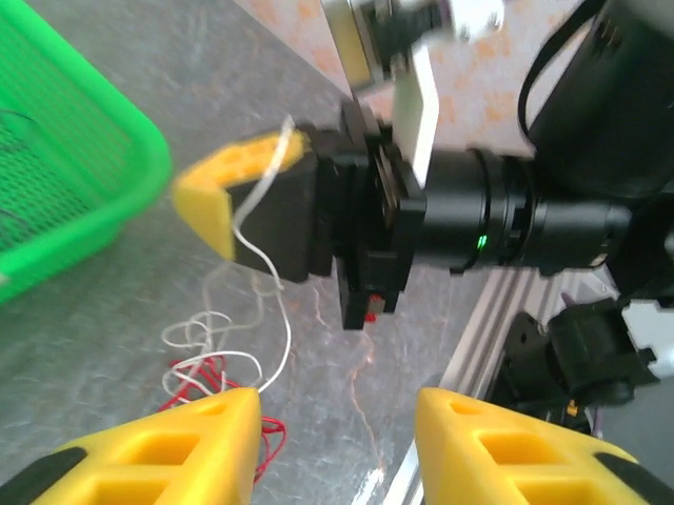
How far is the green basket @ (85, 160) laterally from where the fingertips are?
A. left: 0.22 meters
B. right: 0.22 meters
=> A
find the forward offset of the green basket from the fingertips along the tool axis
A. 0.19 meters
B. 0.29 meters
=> B
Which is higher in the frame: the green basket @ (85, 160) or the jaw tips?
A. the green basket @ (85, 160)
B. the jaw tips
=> A
